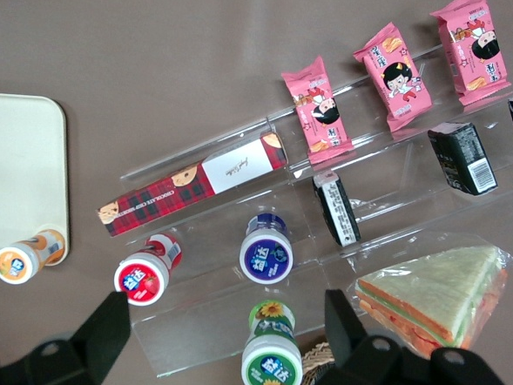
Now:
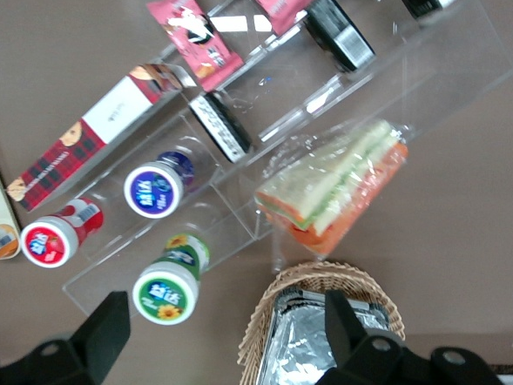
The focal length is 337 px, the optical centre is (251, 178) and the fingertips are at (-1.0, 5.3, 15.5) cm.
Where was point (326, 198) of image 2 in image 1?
[464, 321]
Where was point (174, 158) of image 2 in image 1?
[277, 223]
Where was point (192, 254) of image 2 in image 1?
[290, 327]
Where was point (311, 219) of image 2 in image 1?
[456, 340]
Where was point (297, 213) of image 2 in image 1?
[446, 333]
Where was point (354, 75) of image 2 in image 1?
[470, 196]
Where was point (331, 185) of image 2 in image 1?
[467, 309]
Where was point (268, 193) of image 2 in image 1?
[392, 294]
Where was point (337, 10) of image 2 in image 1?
[477, 142]
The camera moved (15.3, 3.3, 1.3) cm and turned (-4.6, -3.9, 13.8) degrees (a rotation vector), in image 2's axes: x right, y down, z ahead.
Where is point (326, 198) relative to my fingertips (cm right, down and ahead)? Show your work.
Match in image 1: (464, 321)
Lens distortion: small
Corrected for the turn = (464, 321) rotated by (4.6, 3.9, -13.8) degrees = (518, 238)
Disparity in x = 518 - 326 = 192 px
Pixels from centre = 518 - 251 = 267 px
Depth = (focal length * move right - pixels from centre * move ahead) / disparity = (337 * 15.3 - 267 * 1.3) / 192 = (5156.1 - 347.1) / 192 = 4809 / 192 = 25.0 cm
Right of the camera = (x - centre x) * depth / focal length = (326 - 251) * 25.0 / 337 = 5.6 cm
Down from the camera = (y - centre y) * depth / focal length = (198 - 178) * 25.0 / 337 = 1.5 cm
From the fingertips = (right, down, depth) - fingertips = (5.6, 1.5, 25.0) - (-1.0, 5.3, 15.5) = (6.6, -3.8, 9.5) cm
Between the fingers? no
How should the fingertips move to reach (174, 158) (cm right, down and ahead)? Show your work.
Match in image 1: (277, 223)
Lens distortion: small
Corrected for the turn = (277, 223) rotated by (4.6, 3.9, -13.8) degrees = (307, 186)
Disparity in x = 307 - 174 = 133 px
Pixels from centre = 307 - 251 = 56 px
Depth = (focal length * move right - pixels from centre * move ahead) / disparity = (337 * 15.3 - 56 * 1.3) / 133 = (5156.1 - 72.8) / 133 = 5083.3 / 133 = 38.2 cm
Right of the camera = (x - centre x) * depth / focal length = (174 - 251) * 38.2 / 337 = -8.7 cm
Down from the camera = (y - centre y) * depth / focal length = (158 - 178) * 38.2 / 337 = -2.3 cm
From the fingertips = (right, down, depth) - fingertips = (-8.7, -2.3, 38.2) - (-1.0, 5.3, 15.5) = (-7.7, -7.6, 22.7) cm
Between the fingers? no
